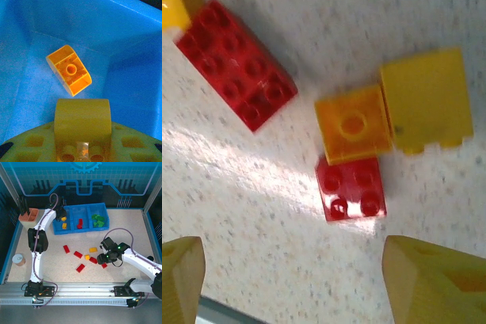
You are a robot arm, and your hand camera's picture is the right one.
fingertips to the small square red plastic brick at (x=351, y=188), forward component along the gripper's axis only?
63 mm from the fingertips.
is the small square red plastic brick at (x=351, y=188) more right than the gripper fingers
Yes.
